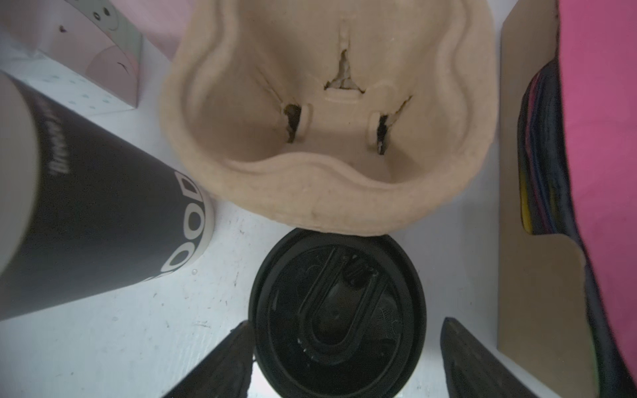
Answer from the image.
- What is the true 3D distance from the black domed lid @ [339, 310] to the tan pulp cup carrier @ [327, 103]?
(1) 16.0cm
(2) 6.2cm
(3) 10.0cm
- (3)
- Distance of the surface at [137, 189] from the lens?
(1) 16.4cm
(2) 8.7cm
- (2)
- Tell me how far into the scene the surface at [367, 196] sits, measured from the camera.
(1) 10.7cm
(2) 6.6cm
(3) 28.1cm
(4) 17.3cm
- (2)
